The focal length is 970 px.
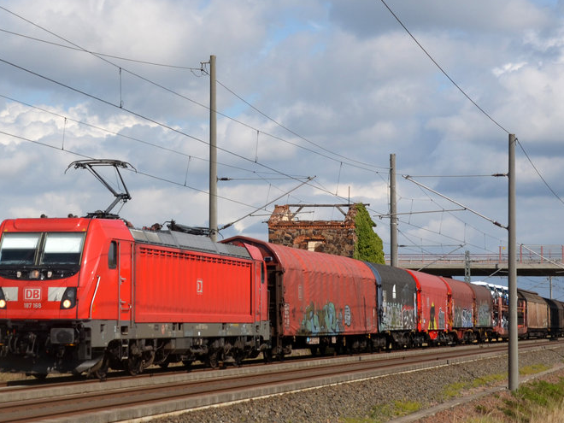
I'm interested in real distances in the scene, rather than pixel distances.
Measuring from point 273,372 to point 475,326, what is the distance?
37.5 metres

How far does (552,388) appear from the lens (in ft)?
98.0

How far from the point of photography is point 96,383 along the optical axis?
20365 mm

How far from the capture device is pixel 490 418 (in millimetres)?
21233

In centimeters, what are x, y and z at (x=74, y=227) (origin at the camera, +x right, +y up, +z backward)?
(-477, -38, -2212)

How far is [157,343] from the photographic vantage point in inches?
1016

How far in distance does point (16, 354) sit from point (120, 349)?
9.11 ft

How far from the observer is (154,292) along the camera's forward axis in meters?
24.6

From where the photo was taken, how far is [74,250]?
71.5 ft

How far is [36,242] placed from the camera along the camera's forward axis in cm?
2217

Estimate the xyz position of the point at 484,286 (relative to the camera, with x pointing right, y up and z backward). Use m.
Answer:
(14.36, -5.32, -70.59)

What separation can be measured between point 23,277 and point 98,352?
2.44 meters

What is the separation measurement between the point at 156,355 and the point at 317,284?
10971 mm

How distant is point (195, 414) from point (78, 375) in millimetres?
9399

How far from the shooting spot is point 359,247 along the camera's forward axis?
2751 inches

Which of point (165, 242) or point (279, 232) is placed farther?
point (279, 232)

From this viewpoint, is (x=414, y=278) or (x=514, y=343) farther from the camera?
(x=414, y=278)

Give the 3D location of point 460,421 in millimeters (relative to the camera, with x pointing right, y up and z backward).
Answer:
(3478, -4120, -19568)

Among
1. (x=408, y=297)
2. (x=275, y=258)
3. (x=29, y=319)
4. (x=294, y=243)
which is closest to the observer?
(x=29, y=319)

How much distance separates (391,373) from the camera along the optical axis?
2868 cm

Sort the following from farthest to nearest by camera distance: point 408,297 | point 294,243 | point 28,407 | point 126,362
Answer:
point 294,243
point 408,297
point 126,362
point 28,407

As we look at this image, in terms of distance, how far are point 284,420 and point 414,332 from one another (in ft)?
113
